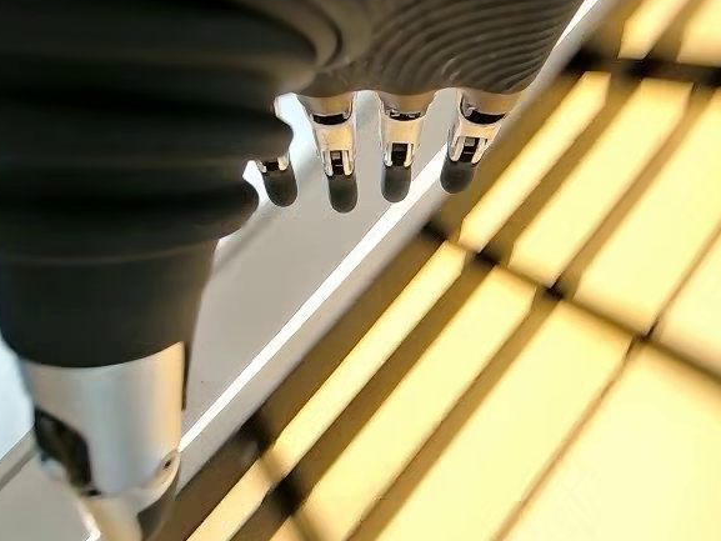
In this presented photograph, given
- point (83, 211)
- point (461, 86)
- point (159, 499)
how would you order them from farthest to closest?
point (461, 86)
point (159, 499)
point (83, 211)

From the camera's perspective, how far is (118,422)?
62mm

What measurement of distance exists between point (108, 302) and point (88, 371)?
12 millimetres

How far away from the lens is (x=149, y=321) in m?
0.059

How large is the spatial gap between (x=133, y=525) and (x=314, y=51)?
0.298 feet

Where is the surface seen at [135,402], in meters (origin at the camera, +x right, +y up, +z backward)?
(-0.037, -0.022, -0.062)

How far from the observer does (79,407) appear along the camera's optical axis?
0.193 ft

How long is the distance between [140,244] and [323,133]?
0.114 m

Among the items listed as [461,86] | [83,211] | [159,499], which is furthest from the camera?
[461,86]

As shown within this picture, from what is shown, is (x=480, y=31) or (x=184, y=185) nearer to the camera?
(x=184, y=185)

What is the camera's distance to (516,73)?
3.86 inches

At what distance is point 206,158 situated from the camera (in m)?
0.057

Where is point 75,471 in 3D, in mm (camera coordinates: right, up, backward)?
(-48, -34, -62)

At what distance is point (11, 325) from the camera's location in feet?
0.176

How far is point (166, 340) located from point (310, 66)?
1.97 inches

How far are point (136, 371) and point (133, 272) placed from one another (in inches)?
0.67

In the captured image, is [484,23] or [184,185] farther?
[484,23]

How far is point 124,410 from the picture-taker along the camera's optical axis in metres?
0.061

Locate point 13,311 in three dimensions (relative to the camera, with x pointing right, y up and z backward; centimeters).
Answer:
(-4.9, -0.6, -5.3)

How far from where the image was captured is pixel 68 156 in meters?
0.048

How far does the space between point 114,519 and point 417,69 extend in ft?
0.358

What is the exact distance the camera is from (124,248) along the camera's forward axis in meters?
0.053

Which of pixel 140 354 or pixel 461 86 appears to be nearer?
pixel 140 354
